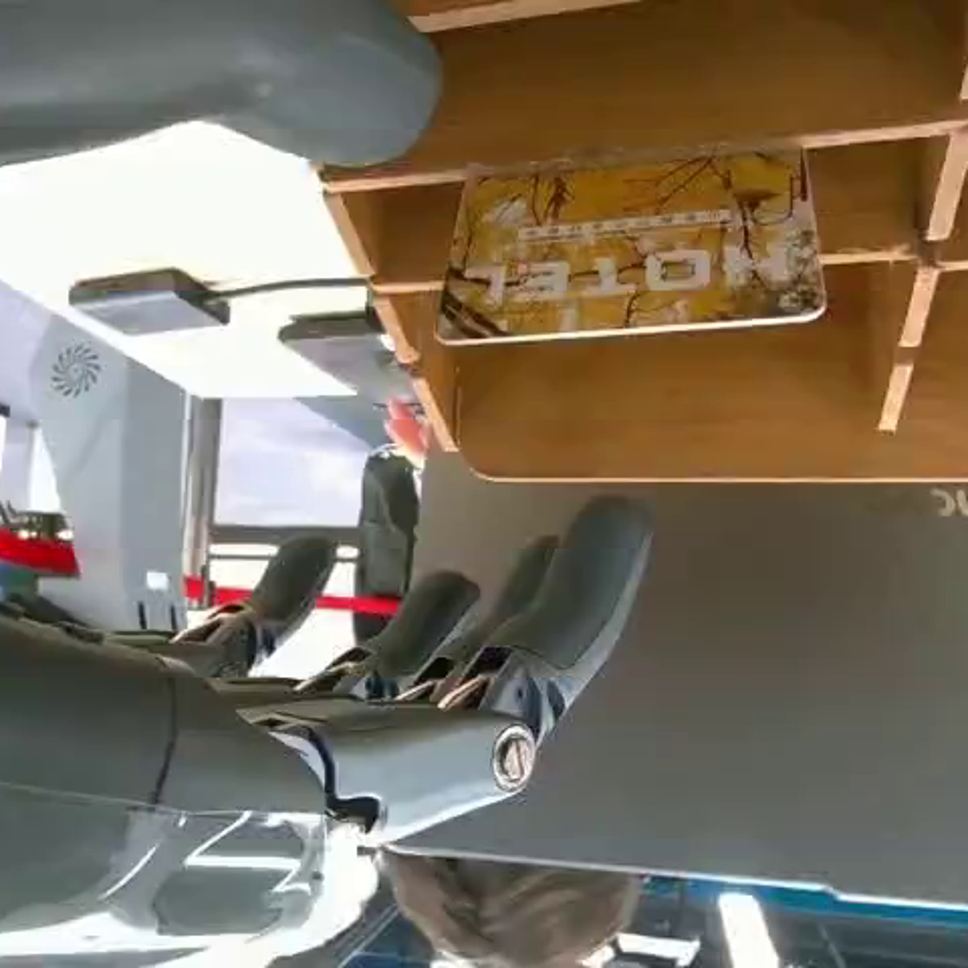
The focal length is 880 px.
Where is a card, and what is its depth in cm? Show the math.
Location: (636, 243)
Edges: (449, 260), (817, 231)
Apparent size = √((817 − 449)² + (260 − 231)²) = 369 px
Physical size ≈ 5.4 cm
Distance = focal length × physical size / apparent size = 880 × 5.4 / 369 = 12.9 cm
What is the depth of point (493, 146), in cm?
14.5
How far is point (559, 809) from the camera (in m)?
0.261
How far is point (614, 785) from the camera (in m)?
0.262
